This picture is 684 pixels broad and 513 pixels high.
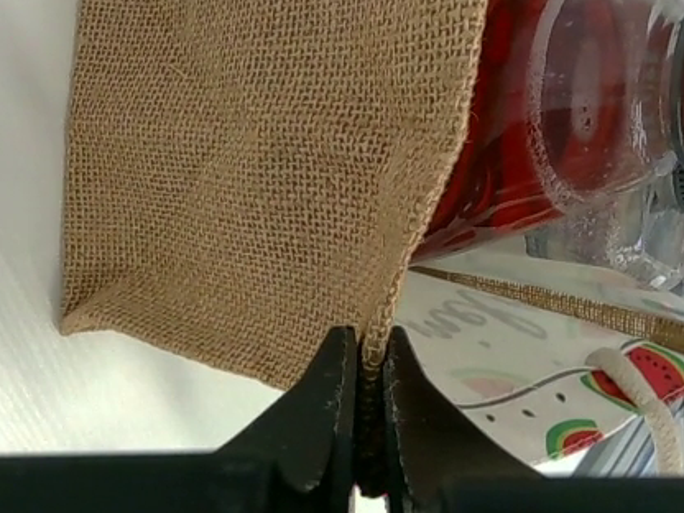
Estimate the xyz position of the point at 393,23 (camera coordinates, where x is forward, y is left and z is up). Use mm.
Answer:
(137, -11, 50)

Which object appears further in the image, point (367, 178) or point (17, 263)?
point (17, 263)

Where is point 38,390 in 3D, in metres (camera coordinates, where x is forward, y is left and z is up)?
(0.213, 0.100, -0.044)

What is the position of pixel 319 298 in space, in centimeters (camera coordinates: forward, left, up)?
(15.3, 0.5, -1.0)

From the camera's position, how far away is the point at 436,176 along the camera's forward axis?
0.127 m

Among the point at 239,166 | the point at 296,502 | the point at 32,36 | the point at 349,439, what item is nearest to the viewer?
the point at 296,502

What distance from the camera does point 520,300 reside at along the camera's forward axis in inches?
10.36

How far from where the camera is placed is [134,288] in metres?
0.197

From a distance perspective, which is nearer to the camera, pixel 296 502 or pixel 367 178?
pixel 296 502

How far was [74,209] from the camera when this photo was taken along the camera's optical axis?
0.207 meters

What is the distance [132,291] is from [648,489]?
0.183 m

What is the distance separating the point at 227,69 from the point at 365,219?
0.059 meters

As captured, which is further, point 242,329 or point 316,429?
point 242,329

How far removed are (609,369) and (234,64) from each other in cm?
18.1

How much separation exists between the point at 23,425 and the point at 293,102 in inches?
5.57

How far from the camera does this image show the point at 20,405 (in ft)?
0.687

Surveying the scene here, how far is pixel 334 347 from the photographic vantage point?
12.5 centimetres

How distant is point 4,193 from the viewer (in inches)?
7.78

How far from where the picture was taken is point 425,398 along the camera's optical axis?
98mm

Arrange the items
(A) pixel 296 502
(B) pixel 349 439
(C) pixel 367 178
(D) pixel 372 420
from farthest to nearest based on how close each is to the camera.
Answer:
(C) pixel 367 178 > (D) pixel 372 420 > (B) pixel 349 439 > (A) pixel 296 502

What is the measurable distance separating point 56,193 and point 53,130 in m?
0.020

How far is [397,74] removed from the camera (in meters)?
0.138

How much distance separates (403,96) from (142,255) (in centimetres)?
9.9
